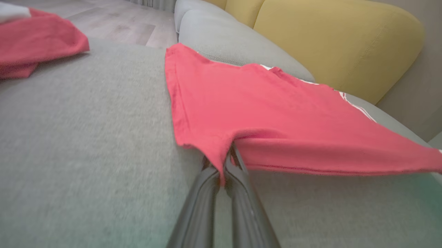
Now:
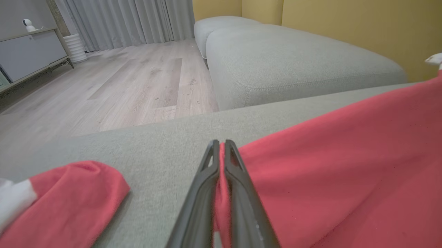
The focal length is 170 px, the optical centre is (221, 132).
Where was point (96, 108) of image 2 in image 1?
hidden
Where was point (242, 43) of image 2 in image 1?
[211, 24]
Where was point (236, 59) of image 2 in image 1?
[201, 32]
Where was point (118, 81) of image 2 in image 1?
[78, 22]
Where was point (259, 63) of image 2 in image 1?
[216, 40]
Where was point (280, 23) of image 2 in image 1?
[252, 27]
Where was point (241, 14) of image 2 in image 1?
[224, 8]
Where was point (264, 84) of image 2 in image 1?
[214, 53]
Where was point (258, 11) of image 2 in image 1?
[238, 11]
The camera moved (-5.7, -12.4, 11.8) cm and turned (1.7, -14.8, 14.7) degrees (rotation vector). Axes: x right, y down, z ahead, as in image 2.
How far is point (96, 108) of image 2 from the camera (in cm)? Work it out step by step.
Same point in image 1: hidden, so can't triangulate
Estimated depth ≈ 115.3 cm
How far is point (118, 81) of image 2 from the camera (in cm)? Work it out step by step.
Same point in image 1: (78, 22)
Lens distortion: too large to triangulate
Estimated depth ≈ 155.3 cm
